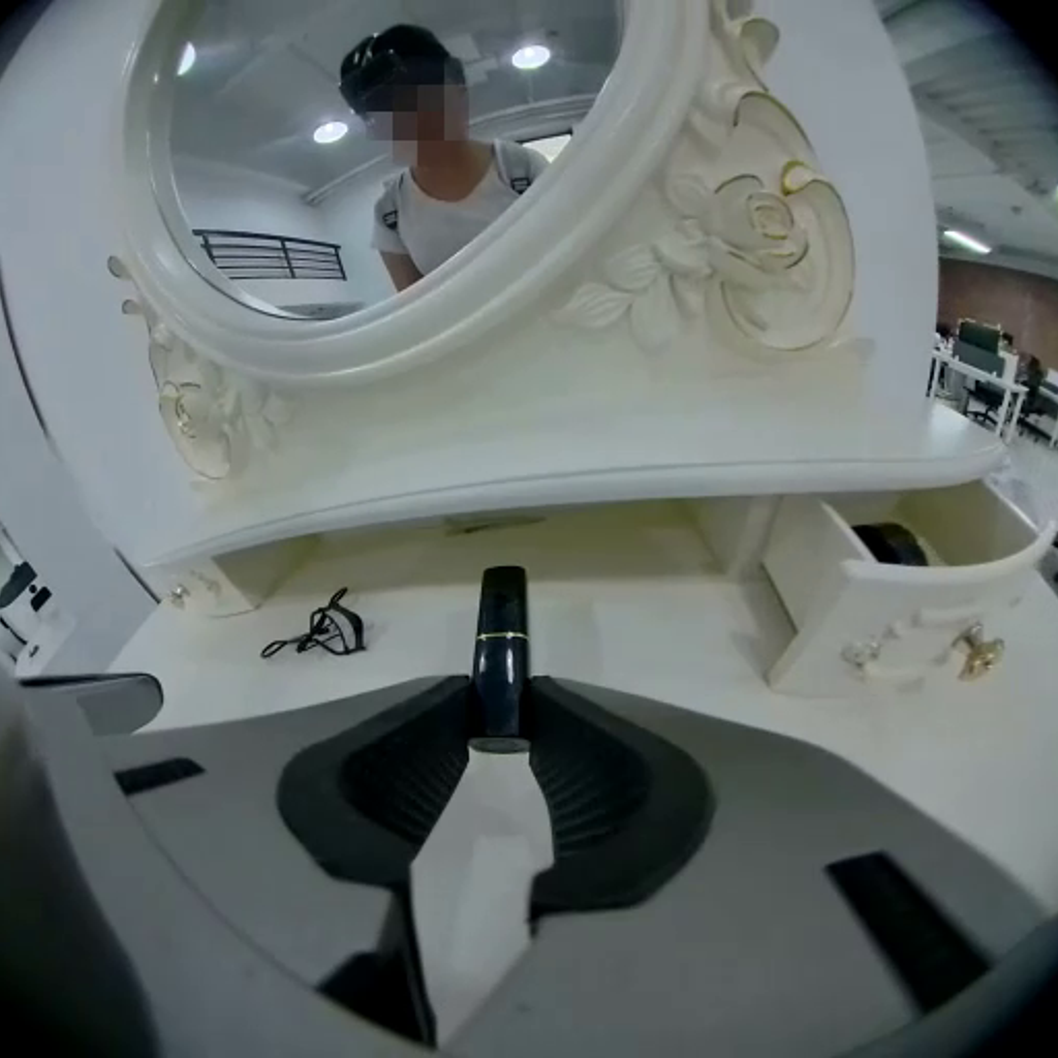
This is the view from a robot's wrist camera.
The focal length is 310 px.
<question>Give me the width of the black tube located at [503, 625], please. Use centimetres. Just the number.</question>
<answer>2.1</answer>
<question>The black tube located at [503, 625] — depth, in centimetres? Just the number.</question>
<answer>12.2</answer>
